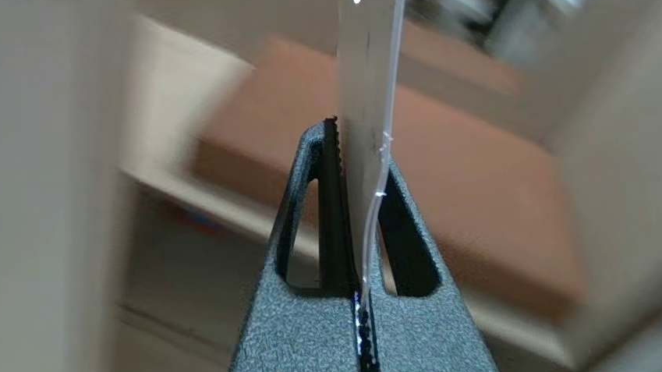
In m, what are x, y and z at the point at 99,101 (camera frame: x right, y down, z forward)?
(-0.183, -0.066, 0.382)

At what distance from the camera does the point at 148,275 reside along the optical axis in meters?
1.106

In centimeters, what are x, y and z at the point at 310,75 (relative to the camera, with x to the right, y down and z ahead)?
(-4.4, -23.1, 104.6)

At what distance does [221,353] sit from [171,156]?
1.499ft

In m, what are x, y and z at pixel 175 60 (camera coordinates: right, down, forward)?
(-0.343, -0.277, 1.081)

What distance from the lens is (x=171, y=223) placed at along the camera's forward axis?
1.206 metres

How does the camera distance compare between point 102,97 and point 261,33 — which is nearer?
point 102,97

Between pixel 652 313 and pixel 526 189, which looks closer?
pixel 652 313

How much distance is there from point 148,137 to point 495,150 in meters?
0.709

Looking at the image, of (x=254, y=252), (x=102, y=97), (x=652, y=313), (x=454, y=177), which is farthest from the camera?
(x=254, y=252)

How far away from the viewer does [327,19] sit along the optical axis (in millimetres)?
1096

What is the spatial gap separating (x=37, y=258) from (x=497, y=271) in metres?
0.678

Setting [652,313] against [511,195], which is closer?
[652,313]

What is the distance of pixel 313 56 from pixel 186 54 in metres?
0.288

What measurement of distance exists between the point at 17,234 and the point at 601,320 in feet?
2.673

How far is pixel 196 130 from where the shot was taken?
2.618ft

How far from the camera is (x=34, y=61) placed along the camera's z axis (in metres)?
0.360

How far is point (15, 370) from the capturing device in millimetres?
705

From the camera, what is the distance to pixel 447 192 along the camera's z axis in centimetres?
92.3

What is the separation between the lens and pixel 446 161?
0.996 meters

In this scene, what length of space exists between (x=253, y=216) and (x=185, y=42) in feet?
1.773

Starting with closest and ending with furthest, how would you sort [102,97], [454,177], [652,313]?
1. [102,97]
2. [652,313]
3. [454,177]

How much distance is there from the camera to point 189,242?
3.911 ft
